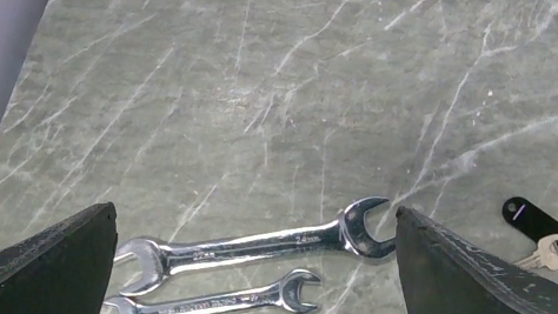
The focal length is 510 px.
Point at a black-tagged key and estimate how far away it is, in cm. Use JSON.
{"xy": [531, 219], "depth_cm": 37.9}
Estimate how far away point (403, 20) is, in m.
0.44
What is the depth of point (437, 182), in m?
0.40
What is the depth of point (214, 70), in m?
0.44
